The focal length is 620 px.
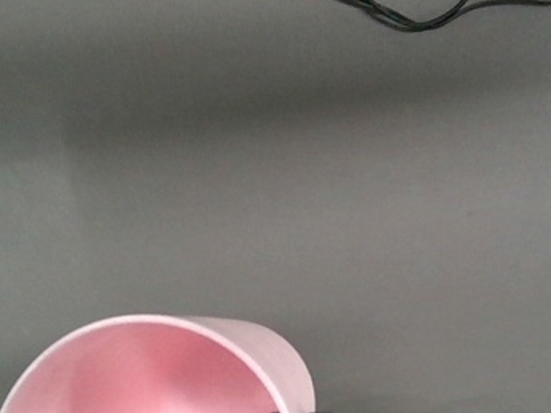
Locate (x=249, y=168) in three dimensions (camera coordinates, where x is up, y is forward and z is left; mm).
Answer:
(32, 544, 22)

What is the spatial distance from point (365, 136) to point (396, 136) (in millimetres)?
26

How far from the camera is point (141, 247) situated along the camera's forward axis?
55.1cm

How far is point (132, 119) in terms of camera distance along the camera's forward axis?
54.9 cm

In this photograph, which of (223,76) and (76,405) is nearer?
(76,405)

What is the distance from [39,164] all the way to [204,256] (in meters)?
0.16

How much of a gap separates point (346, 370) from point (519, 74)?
30.2 cm

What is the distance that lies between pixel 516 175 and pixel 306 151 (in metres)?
0.18

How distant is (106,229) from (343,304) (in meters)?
0.22

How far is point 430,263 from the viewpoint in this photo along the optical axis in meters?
0.54

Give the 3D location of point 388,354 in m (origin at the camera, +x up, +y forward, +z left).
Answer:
(-0.132, 0.541, -0.101)

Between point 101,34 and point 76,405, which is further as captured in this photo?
point 101,34

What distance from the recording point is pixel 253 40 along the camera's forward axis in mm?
542

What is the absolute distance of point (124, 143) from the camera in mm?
550

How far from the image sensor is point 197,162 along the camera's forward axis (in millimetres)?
547

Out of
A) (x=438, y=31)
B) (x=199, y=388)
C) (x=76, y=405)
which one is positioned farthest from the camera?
(x=438, y=31)

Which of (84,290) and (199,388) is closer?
(199,388)

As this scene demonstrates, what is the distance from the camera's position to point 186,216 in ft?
1.80

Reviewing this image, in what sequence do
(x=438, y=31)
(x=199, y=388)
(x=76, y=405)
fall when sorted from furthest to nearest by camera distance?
(x=438, y=31), (x=199, y=388), (x=76, y=405)

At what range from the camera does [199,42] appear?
544 mm

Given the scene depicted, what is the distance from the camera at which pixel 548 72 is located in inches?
20.77

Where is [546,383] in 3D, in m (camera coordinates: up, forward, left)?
(-0.160, 0.533, -0.246)

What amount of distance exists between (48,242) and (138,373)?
373 mm
